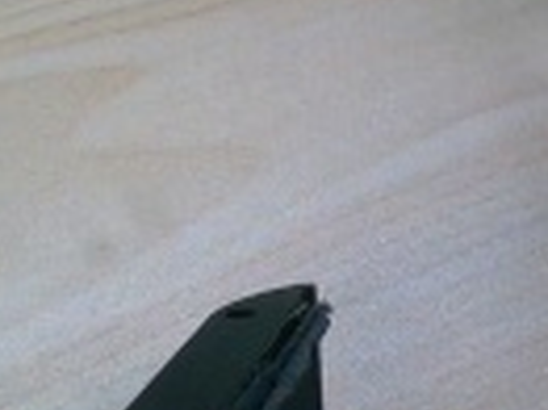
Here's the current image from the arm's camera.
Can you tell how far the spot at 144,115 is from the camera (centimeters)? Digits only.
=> 14.9
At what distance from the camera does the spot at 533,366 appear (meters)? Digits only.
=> 0.119
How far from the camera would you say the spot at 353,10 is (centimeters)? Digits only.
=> 15.4
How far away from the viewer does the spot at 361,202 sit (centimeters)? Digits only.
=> 13.6
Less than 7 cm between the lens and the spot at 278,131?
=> no
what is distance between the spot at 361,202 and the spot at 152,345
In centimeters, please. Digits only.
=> 3.5
